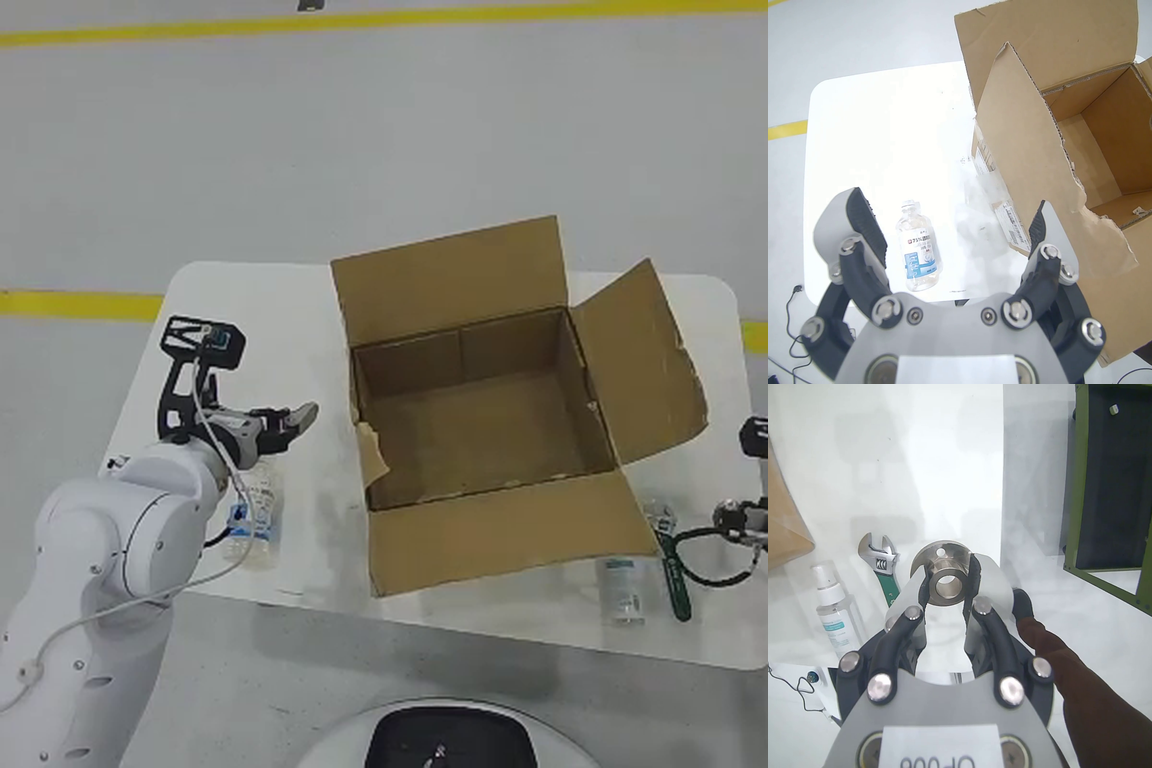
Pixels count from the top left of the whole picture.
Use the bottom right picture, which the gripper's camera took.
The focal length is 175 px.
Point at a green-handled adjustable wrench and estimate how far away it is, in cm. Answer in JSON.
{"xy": [883, 573], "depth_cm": 20.1}
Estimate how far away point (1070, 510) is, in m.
0.634
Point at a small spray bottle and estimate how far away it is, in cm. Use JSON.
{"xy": [830, 609], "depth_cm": 19.3}
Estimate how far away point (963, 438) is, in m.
0.161
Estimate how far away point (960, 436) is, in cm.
16.0
